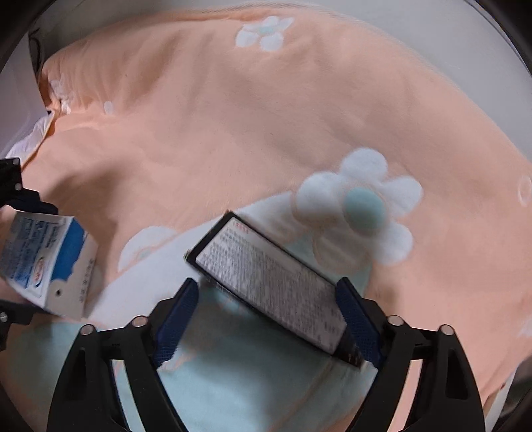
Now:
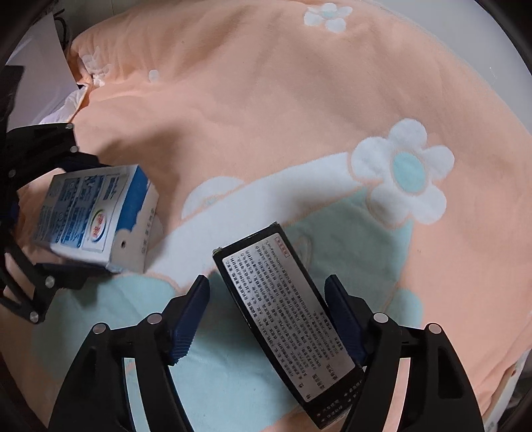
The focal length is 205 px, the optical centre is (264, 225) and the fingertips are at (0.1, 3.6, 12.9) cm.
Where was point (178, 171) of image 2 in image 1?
[117, 220]
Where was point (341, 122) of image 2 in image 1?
[281, 158]
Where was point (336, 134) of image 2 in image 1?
[276, 172]
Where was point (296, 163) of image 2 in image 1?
[233, 208]
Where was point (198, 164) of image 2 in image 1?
[135, 212]
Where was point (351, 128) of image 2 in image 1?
[294, 164]
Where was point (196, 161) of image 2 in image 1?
[133, 207]
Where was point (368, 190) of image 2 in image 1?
[315, 233]
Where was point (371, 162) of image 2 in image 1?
[319, 202]
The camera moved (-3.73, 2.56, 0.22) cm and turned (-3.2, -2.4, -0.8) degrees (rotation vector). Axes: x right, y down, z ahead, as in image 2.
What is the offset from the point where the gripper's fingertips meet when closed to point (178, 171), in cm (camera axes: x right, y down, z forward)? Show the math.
In image 1: (117, 220)
Lens distortion: too large to triangulate
Estimated depth ≈ 15.3 cm
Right of the camera ≈ -7.0 cm
Down from the camera ≈ -4.4 cm
Offset = (right, down, depth) - fingertips = (-7.0, -4.4, 15.3) - (0.1, 3.6, 12.9) = (-7.1, -8.0, 2.4) cm
Between the fingers? no
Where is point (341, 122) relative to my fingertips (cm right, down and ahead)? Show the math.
In image 1: (281, 158)
Lens distortion: too large to triangulate
Estimated depth ≈ 13.9 cm
Right of the camera ≈ 6.1 cm
Down from the camera ≈ -8.1 cm
Offset = (right, down, depth) - fingertips = (6.1, -8.1, 13.9) - (0.1, 3.6, 12.9) = (6.0, -11.7, 1.0) cm
Between the fingers? no
